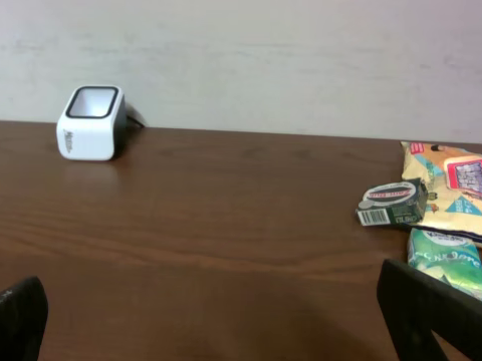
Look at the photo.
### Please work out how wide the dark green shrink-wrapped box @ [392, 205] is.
About 4.4 cm

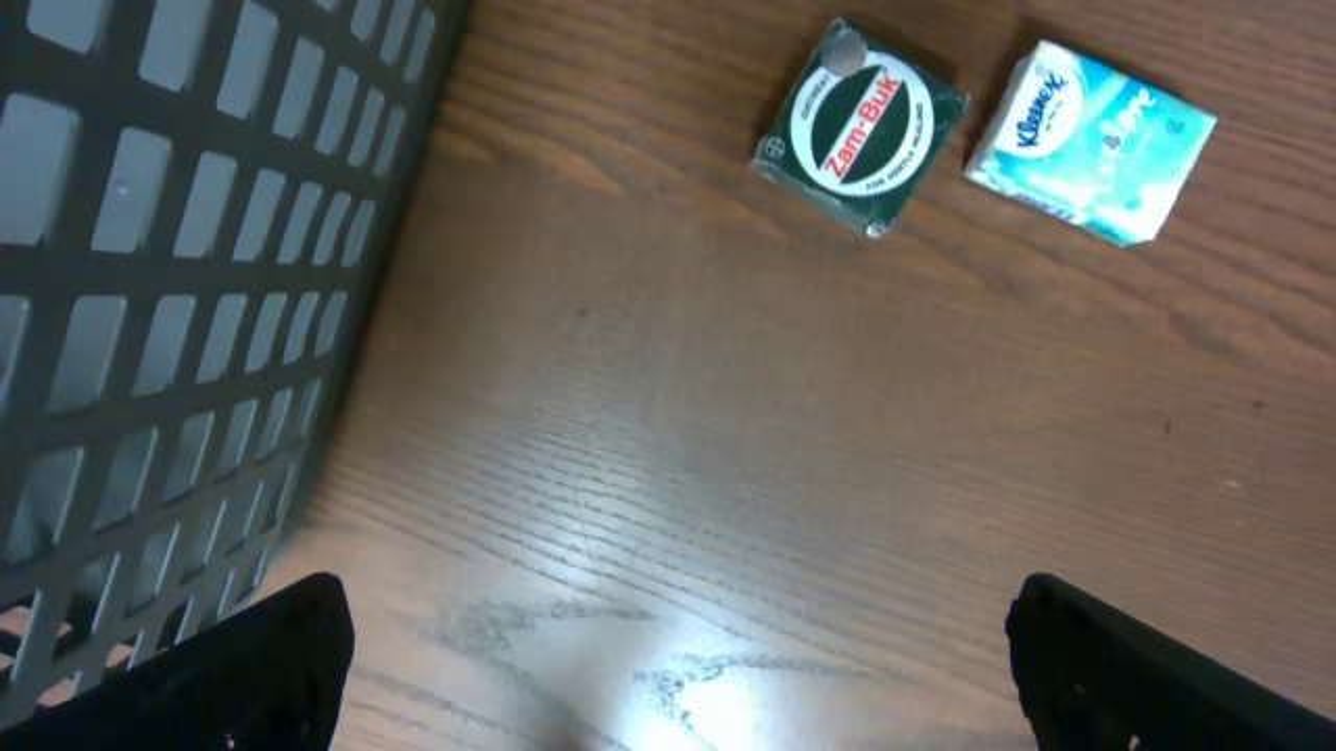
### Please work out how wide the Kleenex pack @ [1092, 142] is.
About 7.5 cm

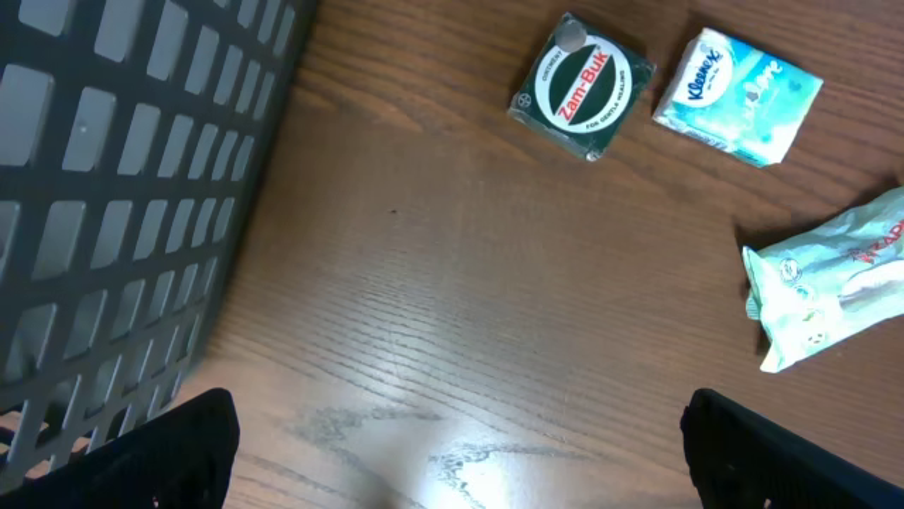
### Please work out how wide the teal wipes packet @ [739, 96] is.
About 7.5 cm

